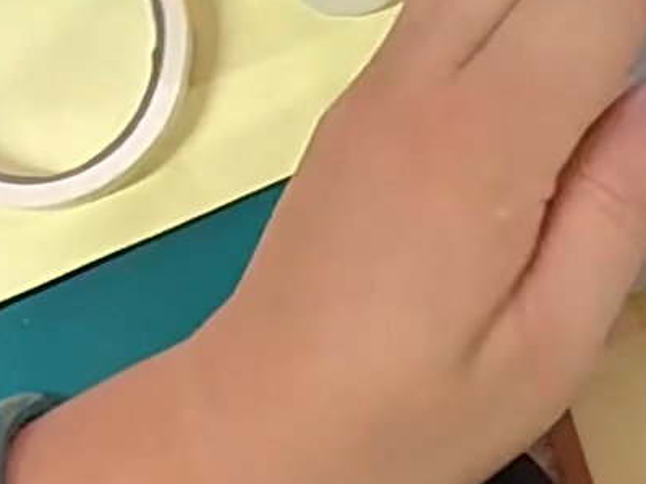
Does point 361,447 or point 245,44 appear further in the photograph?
point 245,44

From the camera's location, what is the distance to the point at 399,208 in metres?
0.179

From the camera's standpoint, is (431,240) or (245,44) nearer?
(431,240)

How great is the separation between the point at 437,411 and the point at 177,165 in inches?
5.87

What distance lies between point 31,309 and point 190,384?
0.385 feet

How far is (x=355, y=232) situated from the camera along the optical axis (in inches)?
7.27

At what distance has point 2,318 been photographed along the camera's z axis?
0.296 m

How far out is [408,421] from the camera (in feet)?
0.591

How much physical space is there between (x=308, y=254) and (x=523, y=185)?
1.70 inches

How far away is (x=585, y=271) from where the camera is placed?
0.177 metres

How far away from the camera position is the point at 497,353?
173 mm

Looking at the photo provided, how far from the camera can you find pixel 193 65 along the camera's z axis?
0.298 m

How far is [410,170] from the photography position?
178 mm

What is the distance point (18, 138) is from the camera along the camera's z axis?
30.6cm

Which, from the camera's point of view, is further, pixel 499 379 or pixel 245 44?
pixel 245 44

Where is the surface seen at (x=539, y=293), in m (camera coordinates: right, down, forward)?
(0.037, 0.009, 0.175)

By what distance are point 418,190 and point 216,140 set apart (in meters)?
0.136

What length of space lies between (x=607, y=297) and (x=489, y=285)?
0.88 inches

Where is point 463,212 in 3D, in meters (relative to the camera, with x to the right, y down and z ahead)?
(0.024, -0.005, 0.173)

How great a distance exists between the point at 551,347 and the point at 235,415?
61mm

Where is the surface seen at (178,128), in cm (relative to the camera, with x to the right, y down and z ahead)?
(-4.3, -3.4, 29.8)
